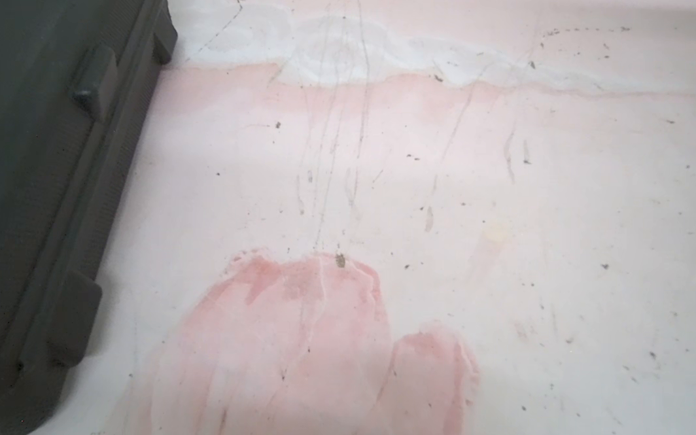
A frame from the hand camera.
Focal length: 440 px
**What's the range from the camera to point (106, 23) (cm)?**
18.8 centimetres

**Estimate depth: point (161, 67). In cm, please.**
25.1 centimetres

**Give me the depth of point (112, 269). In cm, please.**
18.1 centimetres

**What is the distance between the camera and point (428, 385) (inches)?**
6.0 inches

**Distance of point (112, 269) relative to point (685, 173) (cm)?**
26.2 centimetres

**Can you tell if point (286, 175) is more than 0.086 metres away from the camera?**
yes

